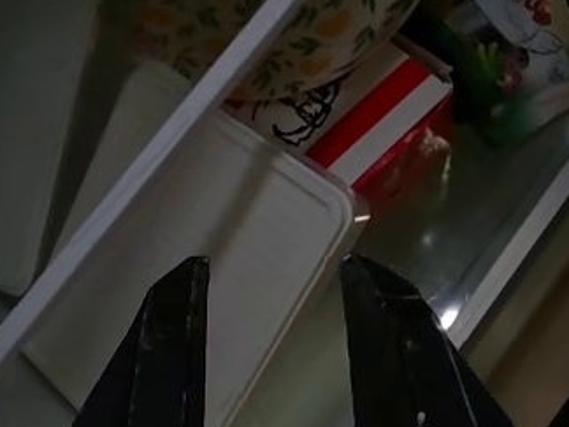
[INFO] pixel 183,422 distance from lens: 76 millimeters
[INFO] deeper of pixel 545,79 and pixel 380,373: pixel 545,79
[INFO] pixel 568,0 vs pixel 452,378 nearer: pixel 452,378
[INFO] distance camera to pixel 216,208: 374 millimeters
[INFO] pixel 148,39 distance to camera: 404 millimeters
